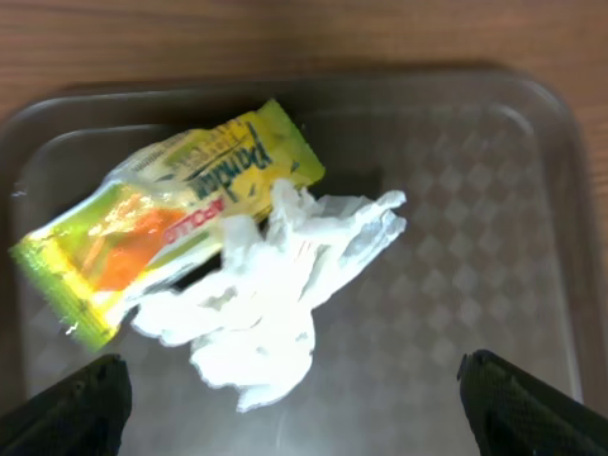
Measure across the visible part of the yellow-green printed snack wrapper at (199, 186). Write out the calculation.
Real span: about 13.5 cm
Edges: (50, 301), (288, 119)
Span in the image = sqrt((288 - 50)^2 + (301 - 119)^2) = 300 px
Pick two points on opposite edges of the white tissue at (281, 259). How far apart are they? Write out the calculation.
Real span: about 10.1 cm
Edges: (197, 367), (331, 196)
Span in the image = sqrt((331 - 197)^2 + (367 - 196)^2) = 217 px
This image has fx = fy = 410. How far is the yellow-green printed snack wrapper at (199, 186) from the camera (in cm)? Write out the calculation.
Distance = focal length * real span / span in the image = 410 * 13.5 / 300 = 18.4 cm
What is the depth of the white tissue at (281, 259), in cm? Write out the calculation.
Distance = focal length * real span / span in the image = 410 * 10.1 / 217 = 19.1 cm
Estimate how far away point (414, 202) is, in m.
0.219
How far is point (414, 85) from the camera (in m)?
0.224
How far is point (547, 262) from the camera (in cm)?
22.8
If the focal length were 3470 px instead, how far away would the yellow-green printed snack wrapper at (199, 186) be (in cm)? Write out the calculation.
Distance = focal length * real span / span in the image = 3470 * 13.5 / 300 = 156.2 cm
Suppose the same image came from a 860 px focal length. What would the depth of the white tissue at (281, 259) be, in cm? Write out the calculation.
Distance = focal length * real span / span in the image = 860 * 10.1 / 217 = 40.0 cm
